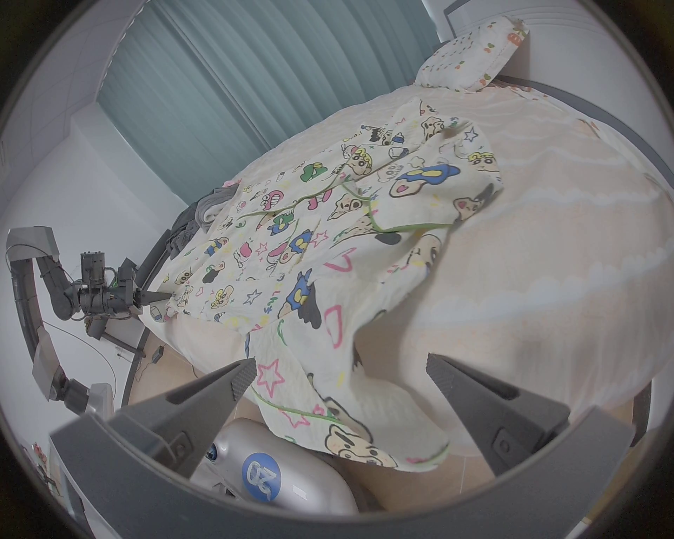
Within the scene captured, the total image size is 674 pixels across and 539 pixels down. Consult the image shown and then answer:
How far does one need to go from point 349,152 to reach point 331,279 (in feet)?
1.006

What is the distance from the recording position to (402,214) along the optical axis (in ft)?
0.385

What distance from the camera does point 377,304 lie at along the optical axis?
102 mm

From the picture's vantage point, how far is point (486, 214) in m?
0.119

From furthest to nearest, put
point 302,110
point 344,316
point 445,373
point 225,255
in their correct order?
point 302,110 → point 225,255 → point 344,316 → point 445,373

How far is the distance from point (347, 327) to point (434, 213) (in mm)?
97

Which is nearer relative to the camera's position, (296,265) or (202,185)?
(296,265)

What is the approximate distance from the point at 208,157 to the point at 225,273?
213.7 cm

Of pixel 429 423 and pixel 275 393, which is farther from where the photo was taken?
pixel 275 393

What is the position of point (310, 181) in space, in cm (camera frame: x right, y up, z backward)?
(-4.6, 16.4, -31.2)

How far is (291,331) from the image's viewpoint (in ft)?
0.435

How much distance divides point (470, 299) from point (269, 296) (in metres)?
0.170

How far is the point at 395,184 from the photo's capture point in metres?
0.135

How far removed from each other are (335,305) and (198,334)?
24.7 centimetres

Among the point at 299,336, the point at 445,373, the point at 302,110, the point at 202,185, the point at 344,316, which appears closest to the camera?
the point at 445,373

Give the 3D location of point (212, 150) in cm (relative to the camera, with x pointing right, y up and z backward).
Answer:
(-129.5, 126.8, -146.3)

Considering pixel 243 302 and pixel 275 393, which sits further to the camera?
pixel 243 302

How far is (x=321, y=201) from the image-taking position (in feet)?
0.808

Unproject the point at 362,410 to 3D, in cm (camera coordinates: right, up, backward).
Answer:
(1.3, -6.9, -7.7)

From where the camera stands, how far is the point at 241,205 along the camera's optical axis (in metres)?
0.474

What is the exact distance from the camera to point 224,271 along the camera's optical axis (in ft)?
0.895

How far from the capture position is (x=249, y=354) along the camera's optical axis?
0.451 feet

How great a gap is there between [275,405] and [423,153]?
0.305 metres
